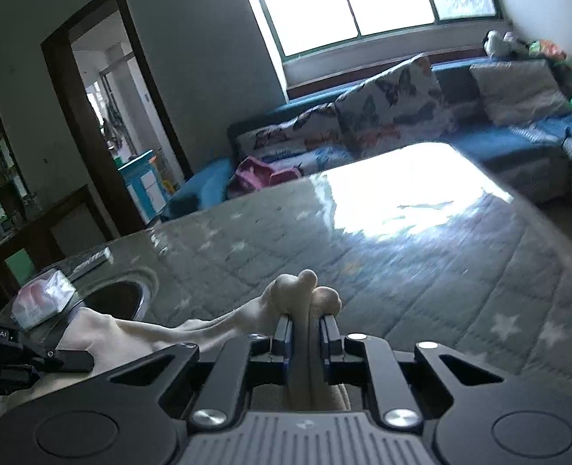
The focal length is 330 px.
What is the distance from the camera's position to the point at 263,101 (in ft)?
6.663

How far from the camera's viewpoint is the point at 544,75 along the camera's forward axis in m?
1.403

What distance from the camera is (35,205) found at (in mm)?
2261

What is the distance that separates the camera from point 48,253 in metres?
2.559

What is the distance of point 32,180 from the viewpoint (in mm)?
2379

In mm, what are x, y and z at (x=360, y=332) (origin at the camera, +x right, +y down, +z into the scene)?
(59, 80, 247)

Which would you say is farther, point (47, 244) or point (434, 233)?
point (47, 244)

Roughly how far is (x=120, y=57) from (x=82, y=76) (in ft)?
2.547

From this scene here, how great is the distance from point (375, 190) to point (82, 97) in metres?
2.797

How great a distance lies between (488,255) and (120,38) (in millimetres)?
4870

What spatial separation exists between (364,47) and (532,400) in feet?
9.237

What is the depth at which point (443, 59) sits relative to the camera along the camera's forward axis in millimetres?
1992

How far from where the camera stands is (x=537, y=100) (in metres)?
1.408

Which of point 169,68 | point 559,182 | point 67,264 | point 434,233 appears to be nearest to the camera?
point 434,233

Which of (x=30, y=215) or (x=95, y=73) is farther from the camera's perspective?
(x=95, y=73)

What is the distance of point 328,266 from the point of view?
343 mm

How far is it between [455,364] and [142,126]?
16.061 feet

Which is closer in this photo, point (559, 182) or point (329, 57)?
point (559, 182)

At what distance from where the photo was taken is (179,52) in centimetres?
189.7

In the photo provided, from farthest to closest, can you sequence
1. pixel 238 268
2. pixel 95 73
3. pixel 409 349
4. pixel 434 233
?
1. pixel 95 73
2. pixel 238 268
3. pixel 434 233
4. pixel 409 349

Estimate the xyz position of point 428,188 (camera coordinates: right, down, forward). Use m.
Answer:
(0.195, -0.062, 0.416)

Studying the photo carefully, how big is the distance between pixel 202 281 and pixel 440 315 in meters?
0.296

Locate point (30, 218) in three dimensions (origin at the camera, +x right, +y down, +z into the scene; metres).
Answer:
(-2.305, -0.147, 2.259)
